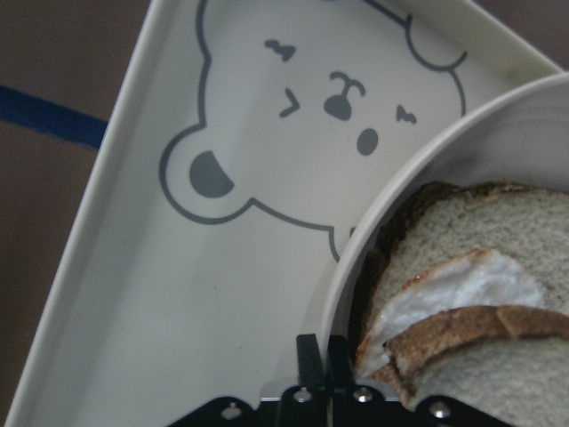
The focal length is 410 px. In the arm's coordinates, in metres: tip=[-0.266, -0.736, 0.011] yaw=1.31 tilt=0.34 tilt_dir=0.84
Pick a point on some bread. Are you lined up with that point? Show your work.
Bread: pixel (492, 358)
Where the gripper would land: (297, 329)
Gap right in the image ≈ 0.066 m
Gap up in the image ≈ 0.000 m
Image right, in the arm's axes = (cos(yaw), sin(yaw)) = (cos(1.31), sin(1.31)) = (0.258, 0.966)
Image up, in the arm's axes = (-sin(yaw), cos(yaw)) = (-0.966, 0.258)
Move = gap right * image right + gap up * image up = 0.066 * (0.258, 0.966) + 0.000 * (-0.966, 0.258) = (0.017, 0.064) m
New position = tip + move = (-0.266, -0.736) + (0.017, 0.064) = (-0.249, -0.672) m
Distance to move = sqrt(0.017^2 + 0.064^2) = 0.066 m
Lined up (within 0.02 m)? 0.066 >= 0.02, so no
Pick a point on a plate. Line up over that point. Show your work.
Plate: pixel (265, 117)
Where the gripper would land: (297, 329)
Gap right in the image ≈ -0.010 m
Gap up in the image ≈ 0.092 m
Image right, in the arm's axes = (cos(yaw), sin(yaw)) = (cos(1.31), sin(1.31)) = (0.258, 0.966)
Image up, in the arm's axes = (-sin(yaw), cos(yaw)) = (-0.966, 0.258)
Move = gap right * image right + gap up * image up = -0.010 * (0.258, 0.966) + 0.092 * (-0.966, 0.258) = (-0.091, 0.014) m
New position = tip + move = (-0.266, -0.736) + (-0.091, 0.014) = (-0.357, -0.722) m
Distance to move = sqrt((-0.091)^2 + 0.014^2) = 0.092 m
Lined up to begin with (within 0.02 m)? 0.092 >= 0.02, so no
